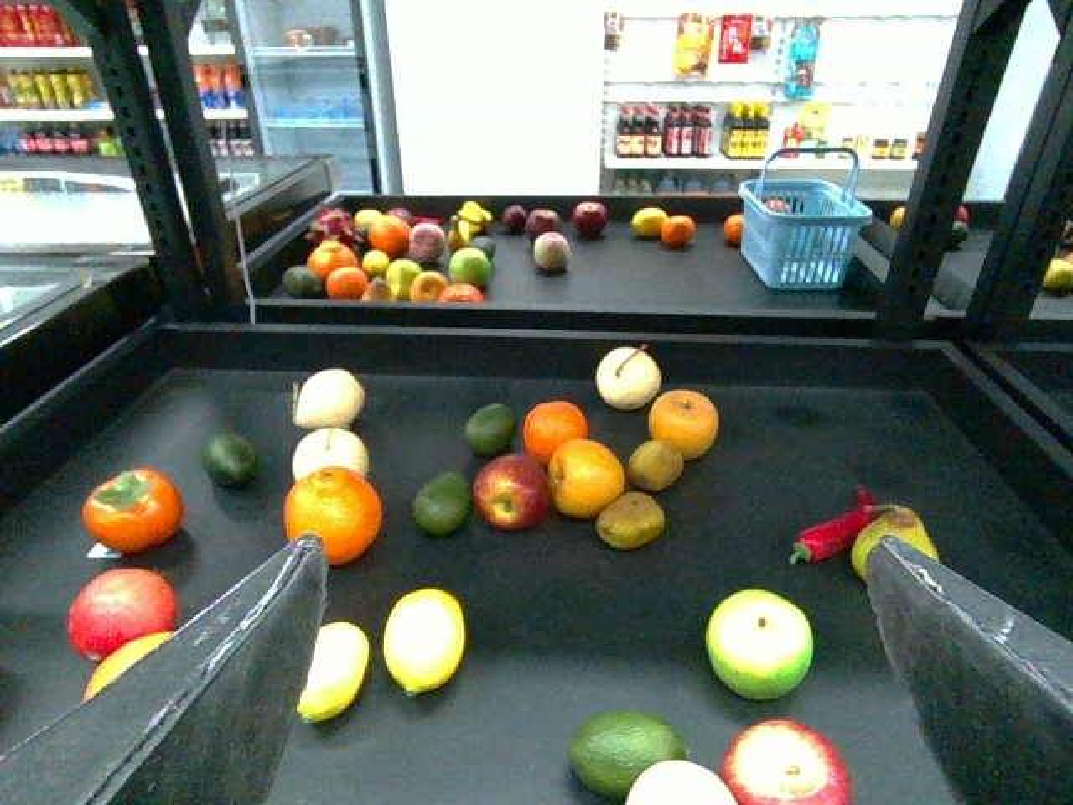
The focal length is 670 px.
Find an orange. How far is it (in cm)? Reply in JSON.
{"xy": [332, 503], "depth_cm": 64.4}
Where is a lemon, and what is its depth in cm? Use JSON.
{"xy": [426, 624], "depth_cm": 54.3}
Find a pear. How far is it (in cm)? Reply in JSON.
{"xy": [899, 520], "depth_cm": 62.4}
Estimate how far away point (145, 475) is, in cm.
69.5
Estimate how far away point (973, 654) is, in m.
0.078
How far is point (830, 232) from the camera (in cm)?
132.3
